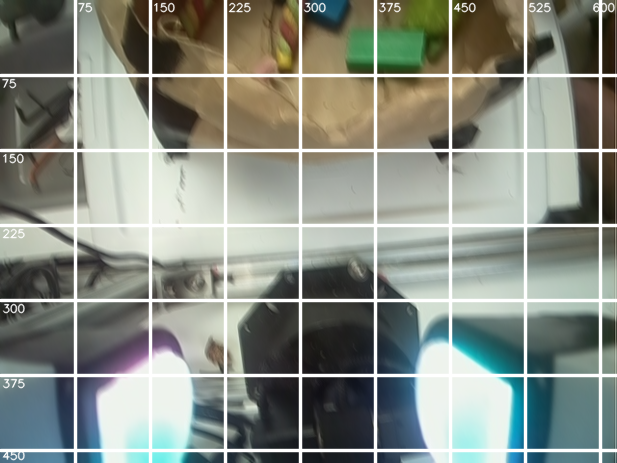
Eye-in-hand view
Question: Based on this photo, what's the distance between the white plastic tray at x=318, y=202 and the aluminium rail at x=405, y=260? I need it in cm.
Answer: Approx. 9.7 centimeters

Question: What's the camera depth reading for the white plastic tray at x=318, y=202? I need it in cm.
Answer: Approx. 29.7 centimeters

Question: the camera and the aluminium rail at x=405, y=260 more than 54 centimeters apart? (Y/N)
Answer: N

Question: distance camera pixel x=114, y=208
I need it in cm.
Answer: Approx. 30.6 centimeters

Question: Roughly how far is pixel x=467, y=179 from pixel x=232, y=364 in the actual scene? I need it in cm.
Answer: Approx. 28.9 centimeters

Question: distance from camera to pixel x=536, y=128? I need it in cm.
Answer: Approx. 28.6 centimeters

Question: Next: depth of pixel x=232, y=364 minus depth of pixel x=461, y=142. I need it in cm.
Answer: Approx. 5.3 centimeters

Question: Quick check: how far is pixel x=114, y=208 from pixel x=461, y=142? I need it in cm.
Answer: Approx. 32.6 centimeters

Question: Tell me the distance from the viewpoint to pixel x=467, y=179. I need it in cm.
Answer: Approx. 28.9 centimeters

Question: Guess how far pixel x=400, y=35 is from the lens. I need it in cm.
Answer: Approx. 26.4 centimeters

